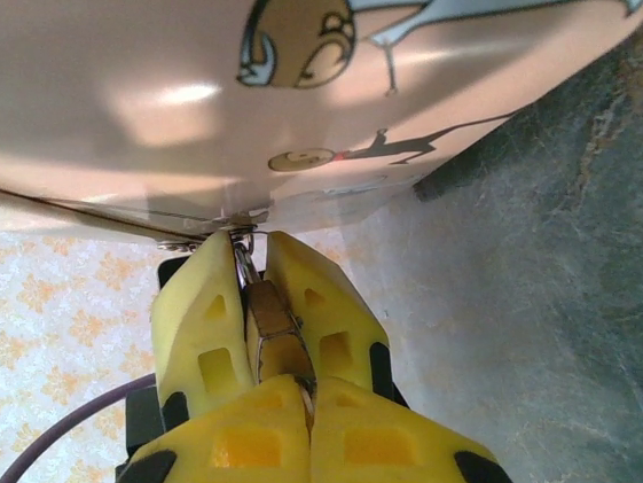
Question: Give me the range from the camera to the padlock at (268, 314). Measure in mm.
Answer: It's 100 millimetres away.

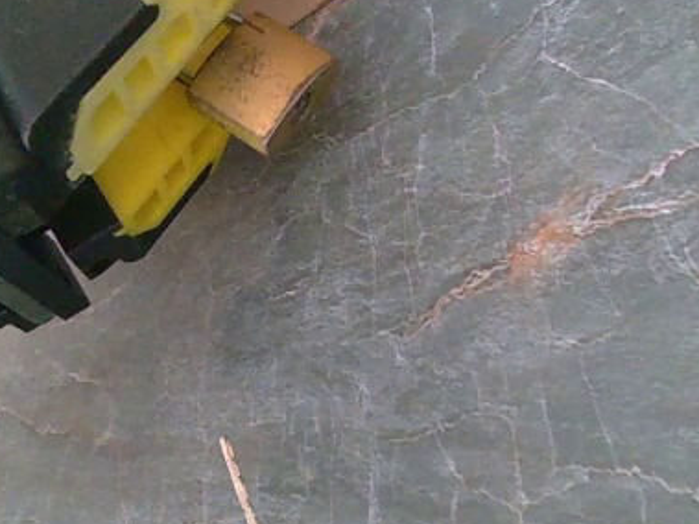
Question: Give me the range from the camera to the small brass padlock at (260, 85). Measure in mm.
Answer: It's 183 millimetres away.

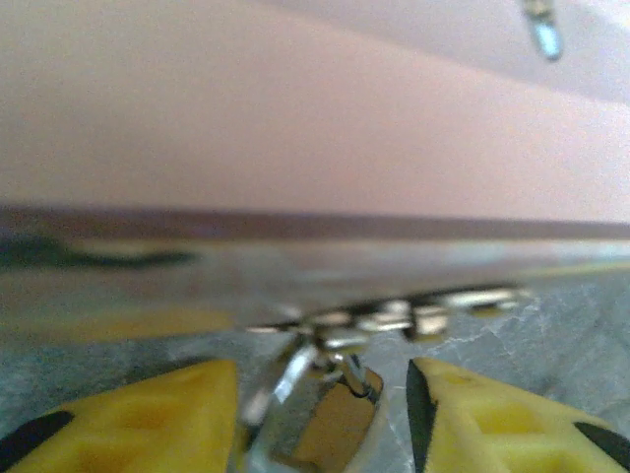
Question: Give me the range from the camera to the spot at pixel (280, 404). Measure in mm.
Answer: It's 102 millimetres away.

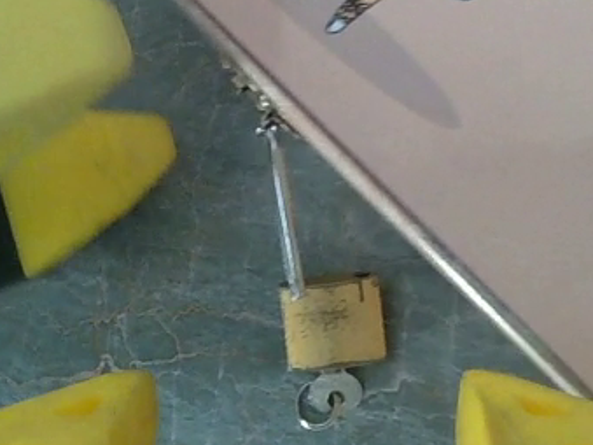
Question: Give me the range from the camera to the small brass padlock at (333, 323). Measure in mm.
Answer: It's 208 millimetres away.

